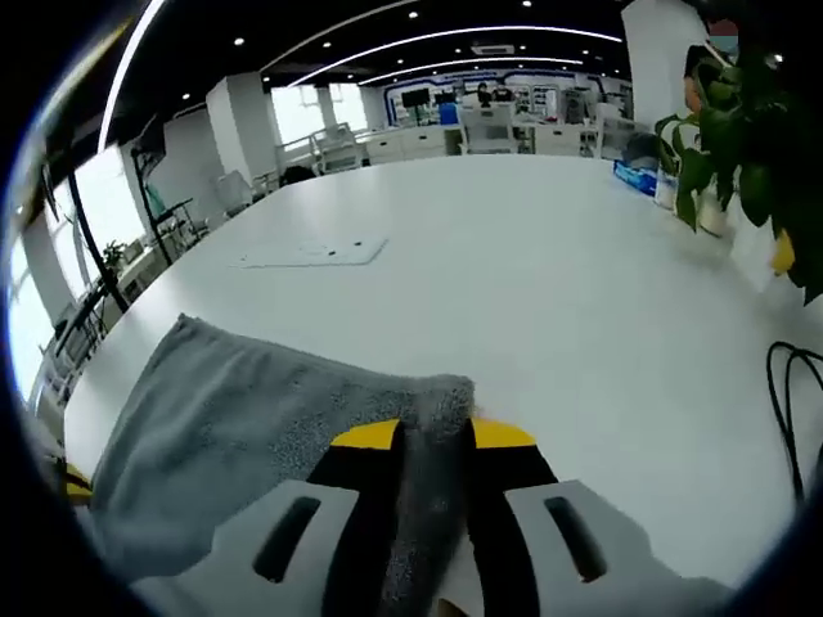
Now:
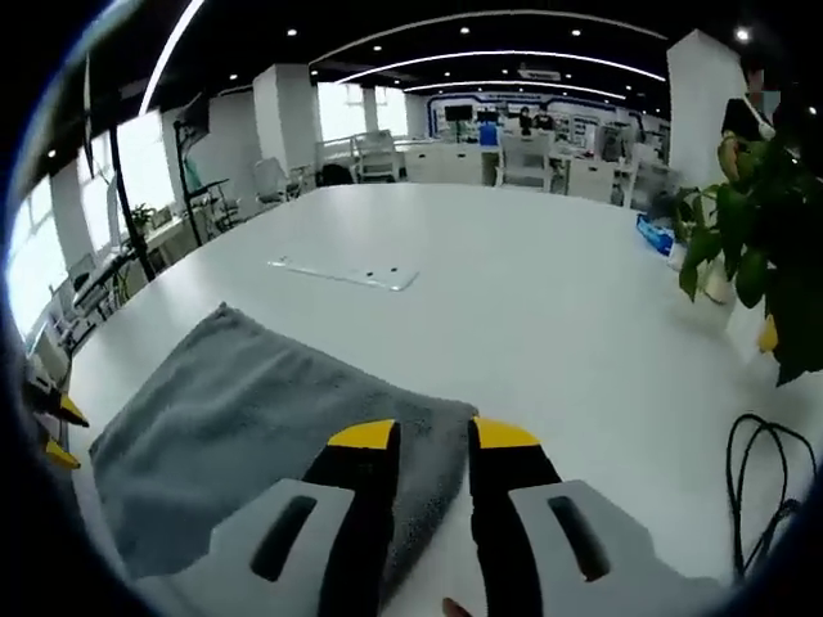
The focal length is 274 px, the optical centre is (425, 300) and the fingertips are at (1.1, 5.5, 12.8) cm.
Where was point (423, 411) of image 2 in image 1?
[405, 397]
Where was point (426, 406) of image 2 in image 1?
[407, 391]
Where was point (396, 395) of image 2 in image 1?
[370, 383]
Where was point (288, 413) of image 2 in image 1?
[245, 424]
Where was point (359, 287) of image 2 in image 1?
[324, 269]
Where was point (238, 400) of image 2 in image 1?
[196, 418]
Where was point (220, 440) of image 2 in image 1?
[182, 468]
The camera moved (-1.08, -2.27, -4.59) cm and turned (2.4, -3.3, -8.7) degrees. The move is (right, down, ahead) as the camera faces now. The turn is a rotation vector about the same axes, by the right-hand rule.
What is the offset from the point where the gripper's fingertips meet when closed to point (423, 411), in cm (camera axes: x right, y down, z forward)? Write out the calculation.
Match in image 1: (405, 397)
Lens distortion: too large to triangulate
Depth by eye ≈ 19.3 cm
Right of the camera ≈ -0.1 cm
Down from the camera ≈ 8.4 cm
Offset = (right, down, depth) − fingertips = (-0.1, 8.4, 19.3) − (1.1, 5.5, 12.8) = (-1.2, 2.9, 6.5) cm
Between the fingers? no
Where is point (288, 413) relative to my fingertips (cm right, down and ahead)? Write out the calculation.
Match in image 1: (245, 424)
Lens distortion: too large to triangulate
Depth by eye ≈ 19.3 cm
Right of the camera ≈ -11.4 cm
Down from the camera ≈ 9.5 cm
Offset = (right, down, depth) − fingertips = (-11.4, 9.5, 19.3) − (1.1, 5.5, 12.8) = (-12.5, 4.0, 6.5) cm
Between the fingers? no
